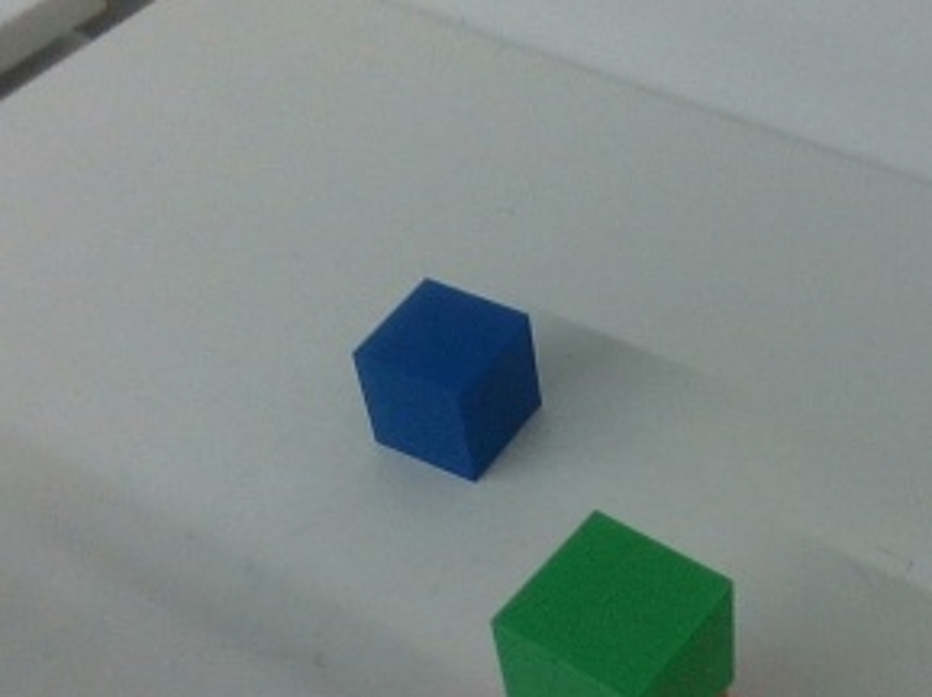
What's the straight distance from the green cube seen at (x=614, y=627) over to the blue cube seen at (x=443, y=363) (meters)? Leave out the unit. 0.176
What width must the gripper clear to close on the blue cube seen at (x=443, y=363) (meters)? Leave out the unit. 0.073
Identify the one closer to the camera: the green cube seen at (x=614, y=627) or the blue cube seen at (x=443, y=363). green cube
